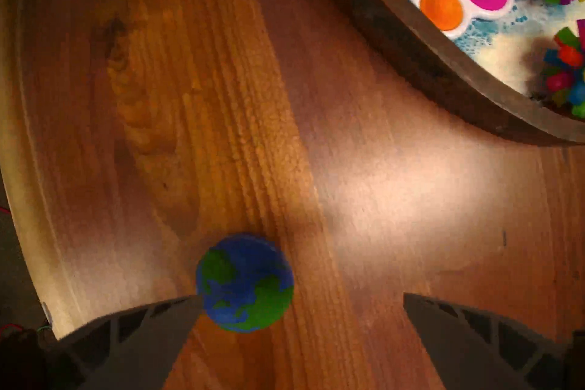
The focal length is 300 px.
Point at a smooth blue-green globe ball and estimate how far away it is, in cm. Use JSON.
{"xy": [245, 283], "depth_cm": 16.9}
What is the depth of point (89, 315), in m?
0.233
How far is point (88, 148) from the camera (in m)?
0.215
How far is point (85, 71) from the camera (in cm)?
20.7
